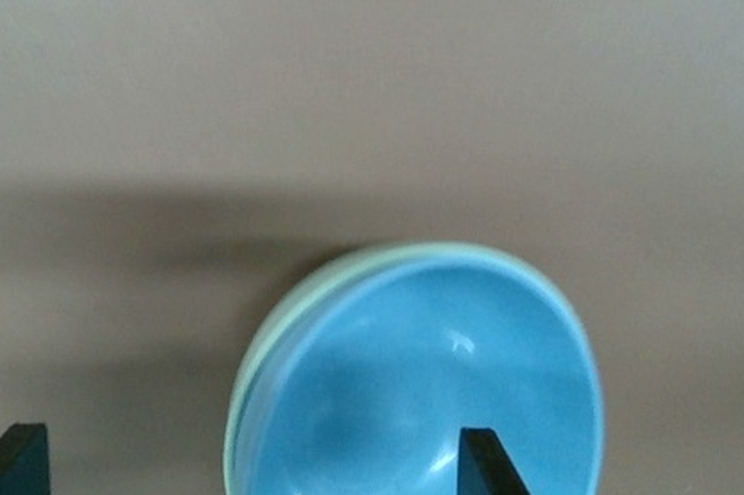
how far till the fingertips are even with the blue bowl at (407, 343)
9.0 centimetres
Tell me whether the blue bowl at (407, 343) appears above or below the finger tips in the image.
above
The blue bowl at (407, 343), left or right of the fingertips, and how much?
5.0 centimetres to the right
